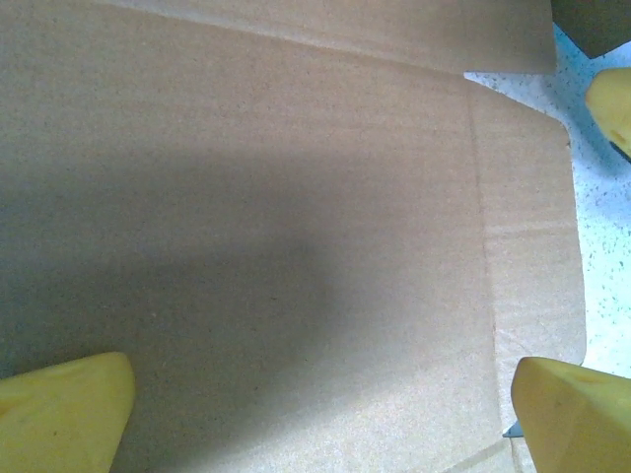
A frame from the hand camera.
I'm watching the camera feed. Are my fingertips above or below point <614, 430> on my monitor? above
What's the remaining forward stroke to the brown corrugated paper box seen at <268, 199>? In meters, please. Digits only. 0.045
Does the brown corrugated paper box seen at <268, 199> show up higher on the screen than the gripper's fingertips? yes
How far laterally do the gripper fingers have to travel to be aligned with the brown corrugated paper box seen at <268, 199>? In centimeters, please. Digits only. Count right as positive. -1.7
